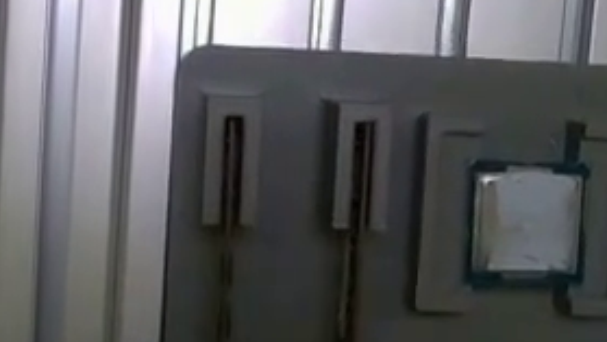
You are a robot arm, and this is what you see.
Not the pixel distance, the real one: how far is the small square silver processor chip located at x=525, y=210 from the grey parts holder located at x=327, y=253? They're about 0.059 m apart.
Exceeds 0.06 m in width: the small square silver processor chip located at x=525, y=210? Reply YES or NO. NO
